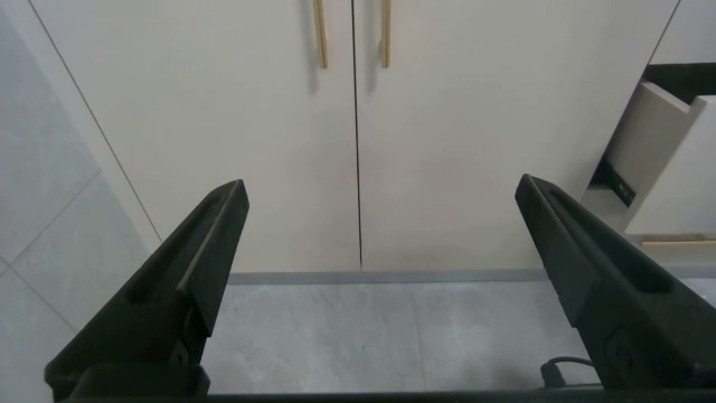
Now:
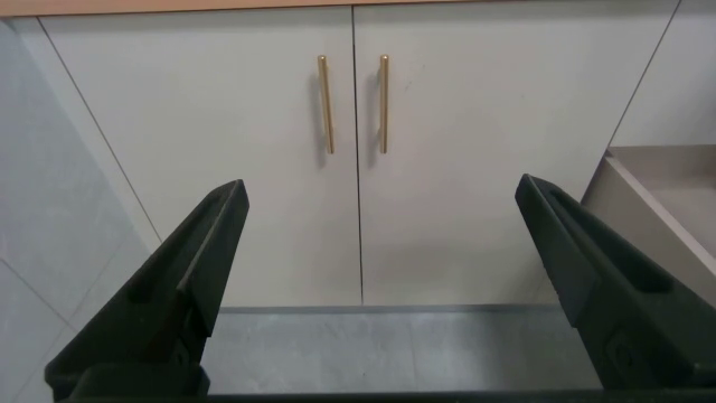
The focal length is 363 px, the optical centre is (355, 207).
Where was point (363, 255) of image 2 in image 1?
[361, 207]
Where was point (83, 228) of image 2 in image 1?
[34, 159]
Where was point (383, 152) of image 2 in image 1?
[384, 68]
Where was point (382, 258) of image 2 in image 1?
[383, 210]
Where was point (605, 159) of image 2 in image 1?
[642, 88]
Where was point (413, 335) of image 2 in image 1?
[417, 305]
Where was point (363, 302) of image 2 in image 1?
[361, 268]
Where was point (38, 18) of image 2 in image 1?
out of view
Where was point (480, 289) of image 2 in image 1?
[492, 250]
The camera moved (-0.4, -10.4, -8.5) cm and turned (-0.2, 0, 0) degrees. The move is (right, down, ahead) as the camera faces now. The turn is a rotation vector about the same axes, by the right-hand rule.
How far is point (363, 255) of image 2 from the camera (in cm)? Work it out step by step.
Same point in image 1: (361, 207)
Lens distortion: small
Without the rotation = (361, 207) rotated by (0.2, 0, 0) degrees = (361, 206)
Parallax in y = 206 - 255 = -49 px
Pixels from centre = 206 - 207 = -1 px
Depth = (focal length × move down - pixels from centre × move ahead) / parallax = (363 × (-10.4) - (-1) × (-8.5)) / (-49) = (-3775.2 - 8.5) / (-49) = -3783.7 / (-49) = 77.2 cm
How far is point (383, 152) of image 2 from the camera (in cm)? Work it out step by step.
Same point in image 1: (384, 68)
Lens distortion: small
Without the rotation = (384, 68) rotated by (0.2, 0, 0) degrees = (384, 67)
Parallax in y = 67 - 152 = -85 px
Pixels from centre = 67 - 207 = -140 px
Depth = (focal length × move down - pixels from centre × move ahead) / parallax = (363 × (-10.4) - (-140) × (-8.5)) / (-85) = (-3775.2 - 1190) / (-85) = -4965.2 / (-85) = 58.4 cm
